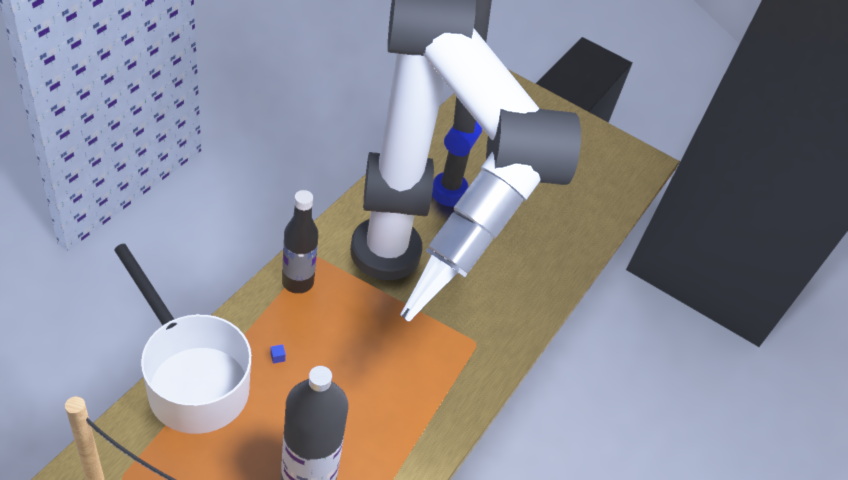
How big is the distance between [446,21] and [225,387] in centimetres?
71.0

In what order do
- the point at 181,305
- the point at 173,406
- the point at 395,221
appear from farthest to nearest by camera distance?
the point at 181,305, the point at 395,221, the point at 173,406

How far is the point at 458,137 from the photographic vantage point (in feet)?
5.765

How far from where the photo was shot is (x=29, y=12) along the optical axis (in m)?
2.149

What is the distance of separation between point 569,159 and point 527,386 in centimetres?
151.6

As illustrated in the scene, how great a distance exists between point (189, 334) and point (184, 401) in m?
0.112

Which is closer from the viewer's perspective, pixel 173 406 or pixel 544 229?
pixel 173 406

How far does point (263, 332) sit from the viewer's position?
163.2cm

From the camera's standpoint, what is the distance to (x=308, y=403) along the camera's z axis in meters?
1.249

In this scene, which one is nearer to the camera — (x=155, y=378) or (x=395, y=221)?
(x=155, y=378)

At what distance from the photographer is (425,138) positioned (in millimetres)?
1499

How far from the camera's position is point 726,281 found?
2.826 metres

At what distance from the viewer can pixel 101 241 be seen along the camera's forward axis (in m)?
2.805

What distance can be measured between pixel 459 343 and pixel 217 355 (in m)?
0.430

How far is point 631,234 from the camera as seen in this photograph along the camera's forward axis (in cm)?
315.3

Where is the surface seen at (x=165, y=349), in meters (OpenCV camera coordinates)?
(-0.432, 0.183, 1.541)

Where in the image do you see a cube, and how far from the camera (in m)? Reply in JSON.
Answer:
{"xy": [278, 354], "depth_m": 1.582}

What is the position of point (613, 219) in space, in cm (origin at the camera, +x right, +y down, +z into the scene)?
(39.9, -4.3, 194.2)
